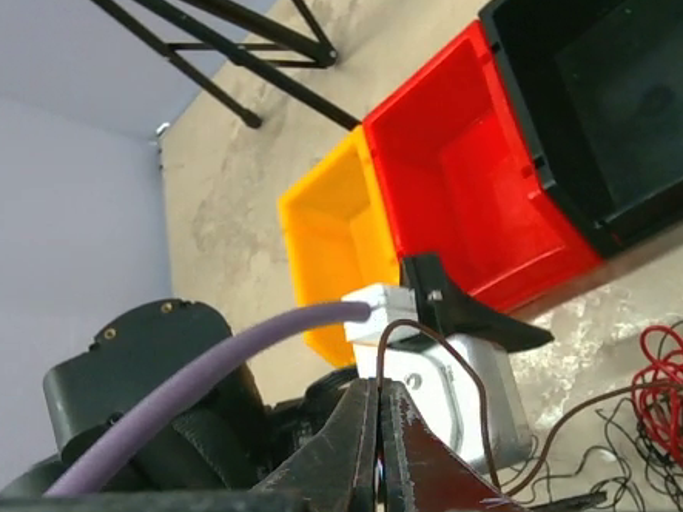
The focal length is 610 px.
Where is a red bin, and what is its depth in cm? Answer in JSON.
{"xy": [461, 190], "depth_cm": 49.8}
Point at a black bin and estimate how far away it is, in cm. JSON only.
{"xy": [649, 108], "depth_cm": 38.8}
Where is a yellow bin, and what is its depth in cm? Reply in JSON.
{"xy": [332, 213], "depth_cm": 57.3}
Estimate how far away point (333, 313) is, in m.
0.172
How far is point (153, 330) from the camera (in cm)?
21.5
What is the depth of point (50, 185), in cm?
87.0
